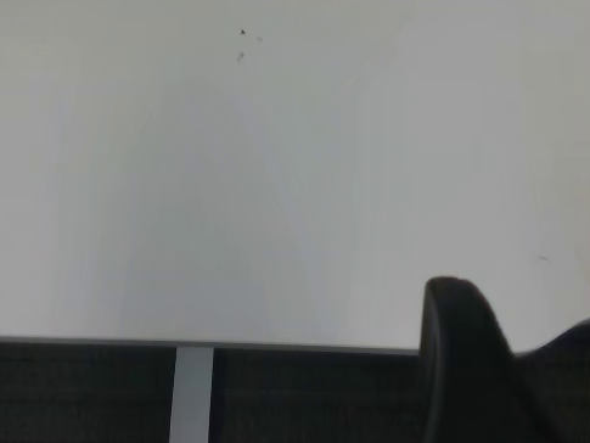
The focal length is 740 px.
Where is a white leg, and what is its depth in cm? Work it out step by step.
Position in the image: (191, 405)
Edges: (173, 395), (209, 398)
Apparent size = sqrt((209 - 173)^2 + (398 - 395)^2) = 36 px
Real size: about 5.9 cm
Distance = focal length * real size / apparent size = 740 * 5.9 / 36 = 121.3 cm
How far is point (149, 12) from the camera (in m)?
0.584
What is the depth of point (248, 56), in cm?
56.4
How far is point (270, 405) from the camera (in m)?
1.208
